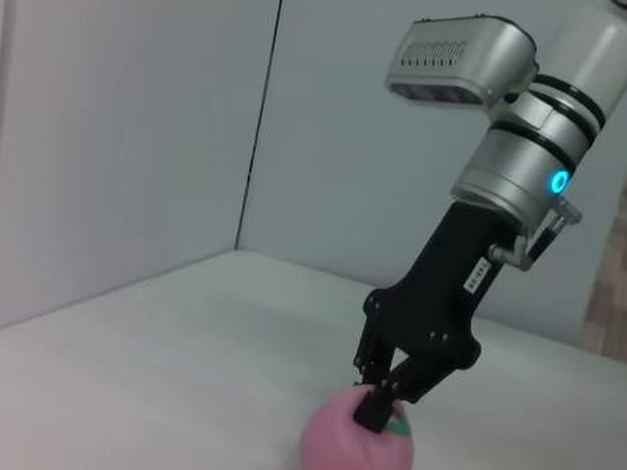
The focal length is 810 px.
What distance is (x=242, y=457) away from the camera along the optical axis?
0.473 meters

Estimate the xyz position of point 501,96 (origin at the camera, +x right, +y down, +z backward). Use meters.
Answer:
(0.098, -0.072, -0.424)

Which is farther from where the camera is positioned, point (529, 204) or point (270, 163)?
point (270, 163)

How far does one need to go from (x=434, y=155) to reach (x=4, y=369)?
443 mm

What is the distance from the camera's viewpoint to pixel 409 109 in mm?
787

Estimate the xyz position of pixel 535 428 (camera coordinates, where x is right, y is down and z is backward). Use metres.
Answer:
(0.158, 0.137, -0.583)

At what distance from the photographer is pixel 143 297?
693 millimetres

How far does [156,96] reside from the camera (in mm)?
660

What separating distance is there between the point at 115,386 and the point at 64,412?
47 mm

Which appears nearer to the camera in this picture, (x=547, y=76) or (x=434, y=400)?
(x=547, y=76)

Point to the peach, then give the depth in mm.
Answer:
(353, 461), 425 mm

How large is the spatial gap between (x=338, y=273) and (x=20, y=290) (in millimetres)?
356

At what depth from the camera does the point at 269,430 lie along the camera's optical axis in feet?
1.669

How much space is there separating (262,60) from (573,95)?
0.437 m

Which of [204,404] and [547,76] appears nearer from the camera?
[547,76]

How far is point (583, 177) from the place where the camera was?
0.748 metres

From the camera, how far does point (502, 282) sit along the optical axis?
2.606 ft

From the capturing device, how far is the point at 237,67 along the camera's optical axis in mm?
766
